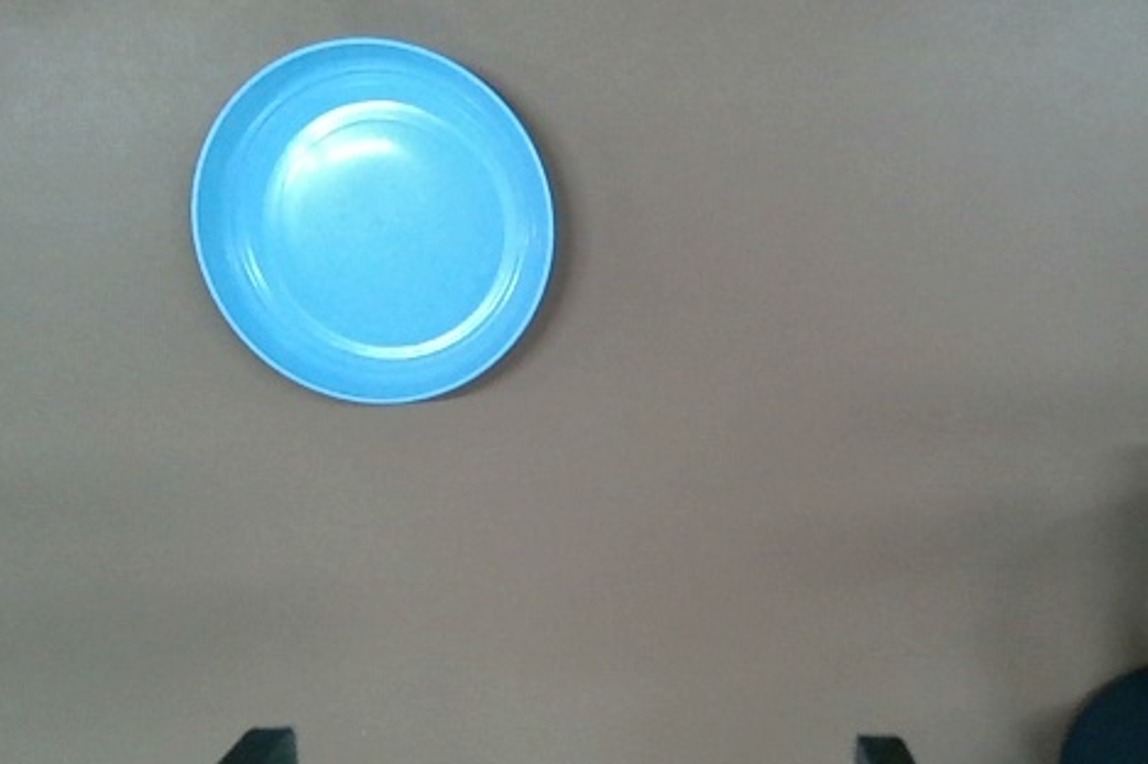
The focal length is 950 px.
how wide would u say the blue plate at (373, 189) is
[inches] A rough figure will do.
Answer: 8 in
